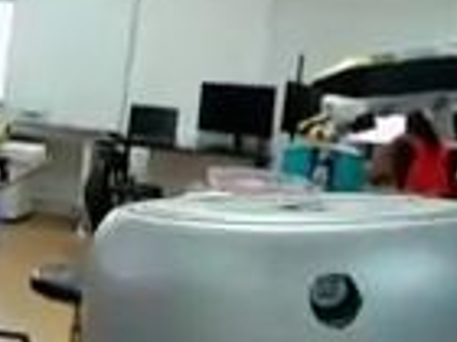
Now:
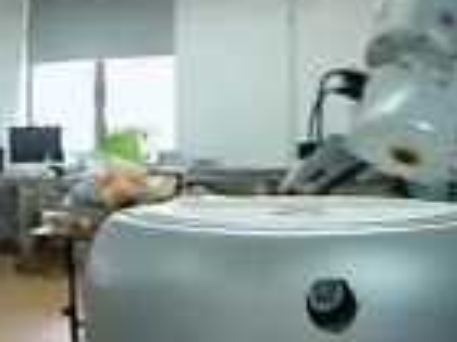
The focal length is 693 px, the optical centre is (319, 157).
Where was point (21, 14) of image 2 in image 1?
out of view
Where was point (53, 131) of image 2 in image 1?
out of view
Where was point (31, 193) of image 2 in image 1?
out of view
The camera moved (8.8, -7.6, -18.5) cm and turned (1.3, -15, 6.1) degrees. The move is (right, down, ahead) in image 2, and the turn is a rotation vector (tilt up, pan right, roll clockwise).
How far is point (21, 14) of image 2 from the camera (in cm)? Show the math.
Match in image 1: out of view, so can't triangulate
Estimated depth ≈ 555.3 cm
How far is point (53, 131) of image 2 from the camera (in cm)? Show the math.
Match in image 1: out of view, so can't triangulate
Estimated depth ≈ 529.3 cm
